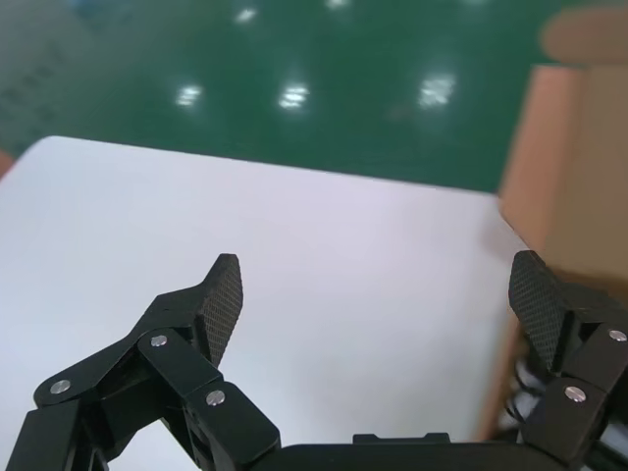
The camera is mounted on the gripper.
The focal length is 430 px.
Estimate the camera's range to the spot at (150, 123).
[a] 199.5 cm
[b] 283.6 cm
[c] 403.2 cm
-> a
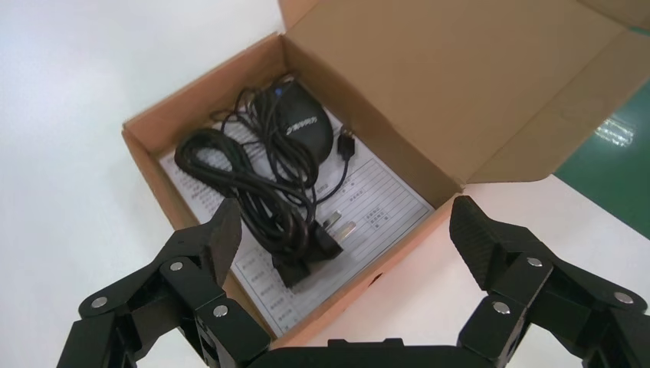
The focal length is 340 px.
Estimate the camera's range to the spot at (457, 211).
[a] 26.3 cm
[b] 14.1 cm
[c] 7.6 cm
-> b
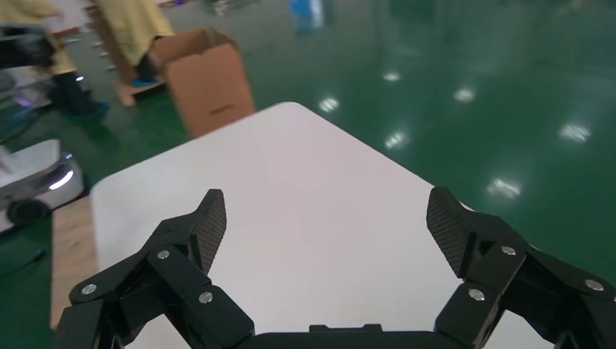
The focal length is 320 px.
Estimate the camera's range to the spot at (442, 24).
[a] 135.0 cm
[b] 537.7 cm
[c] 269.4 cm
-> c
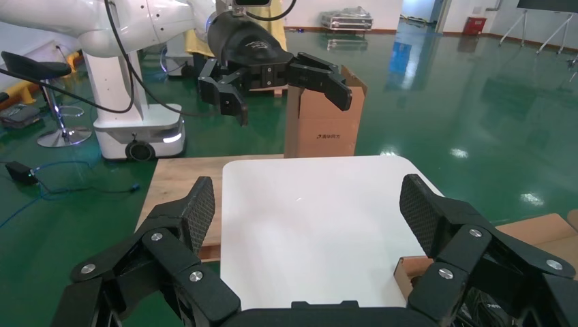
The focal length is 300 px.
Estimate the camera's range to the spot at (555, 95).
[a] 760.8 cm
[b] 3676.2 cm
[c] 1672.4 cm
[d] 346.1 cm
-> d
